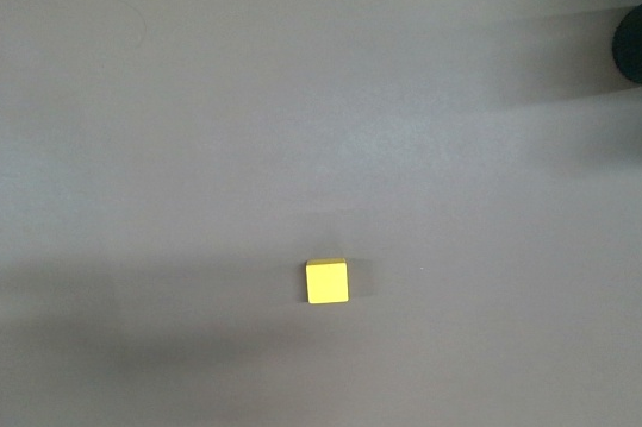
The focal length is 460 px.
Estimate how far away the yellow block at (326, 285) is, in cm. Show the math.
Actual size ~ 5.3 cm
Edges: (325, 260), (328, 302)
Size in the image = sqrt((328 - 325)**2 + (302 - 260)**2) = 42 px
Distance from the camera = focal length * actual size / size in the image = 460 * 5.3 / 42 = 58.0 cm
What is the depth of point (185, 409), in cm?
65.2
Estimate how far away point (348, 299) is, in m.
0.63
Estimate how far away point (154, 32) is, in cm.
55.7
